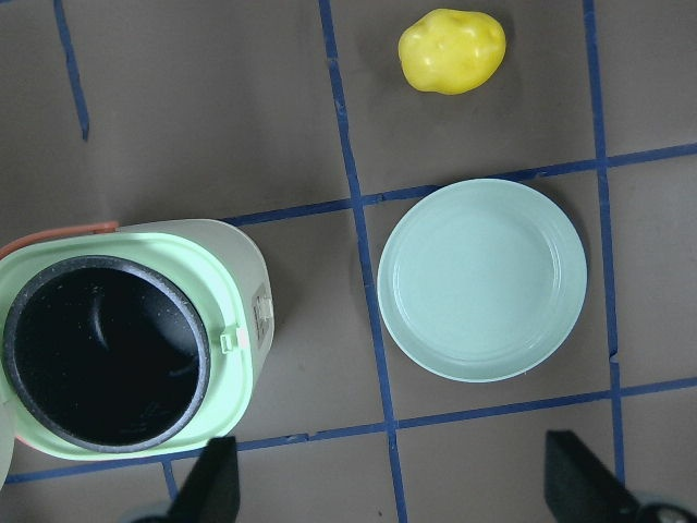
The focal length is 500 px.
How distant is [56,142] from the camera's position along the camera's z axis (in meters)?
0.485

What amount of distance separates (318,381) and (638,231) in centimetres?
35.7

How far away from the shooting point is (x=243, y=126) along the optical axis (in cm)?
48.2

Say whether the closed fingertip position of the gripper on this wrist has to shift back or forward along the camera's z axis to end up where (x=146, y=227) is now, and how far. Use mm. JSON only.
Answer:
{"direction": "forward", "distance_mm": 229}

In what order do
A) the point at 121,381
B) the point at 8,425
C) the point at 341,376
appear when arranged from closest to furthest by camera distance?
the point at 8,425 → the point at 121,381 → the point at 341,376

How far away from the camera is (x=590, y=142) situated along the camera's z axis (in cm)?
48.3

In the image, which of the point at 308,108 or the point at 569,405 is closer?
the point at 308,108

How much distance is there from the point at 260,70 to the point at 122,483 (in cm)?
46.0

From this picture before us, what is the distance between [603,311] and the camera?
1.684ft

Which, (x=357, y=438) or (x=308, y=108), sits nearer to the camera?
(x=308, y=108)

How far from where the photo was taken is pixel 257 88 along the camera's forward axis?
1.561 feet

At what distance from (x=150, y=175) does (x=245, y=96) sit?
121 millimetres

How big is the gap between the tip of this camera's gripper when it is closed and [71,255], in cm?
27.8

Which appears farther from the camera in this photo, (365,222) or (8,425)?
(365,222)

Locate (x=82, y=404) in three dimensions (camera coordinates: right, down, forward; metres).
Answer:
(-0.209, 0.112, 0.384)

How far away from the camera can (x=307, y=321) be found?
1.697 ft

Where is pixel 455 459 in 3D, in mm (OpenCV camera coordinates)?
(109, 218, 544)

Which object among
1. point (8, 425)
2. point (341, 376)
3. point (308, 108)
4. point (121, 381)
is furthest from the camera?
point (341, 376)

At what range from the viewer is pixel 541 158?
48.6cm

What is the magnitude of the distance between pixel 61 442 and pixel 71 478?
22.6cm

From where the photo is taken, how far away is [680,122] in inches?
18.85

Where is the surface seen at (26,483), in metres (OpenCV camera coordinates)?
(-0.361, 0.248, 0.549)

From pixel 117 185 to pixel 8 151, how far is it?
0.359ft

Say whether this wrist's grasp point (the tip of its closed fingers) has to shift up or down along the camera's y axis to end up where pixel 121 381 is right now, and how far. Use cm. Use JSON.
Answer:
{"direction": "down", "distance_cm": 4.7}

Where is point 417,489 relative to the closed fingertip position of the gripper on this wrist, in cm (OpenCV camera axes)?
(5.8, 19.4, 39.2)

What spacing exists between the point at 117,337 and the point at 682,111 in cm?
57.0

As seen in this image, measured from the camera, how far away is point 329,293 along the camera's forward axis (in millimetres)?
512
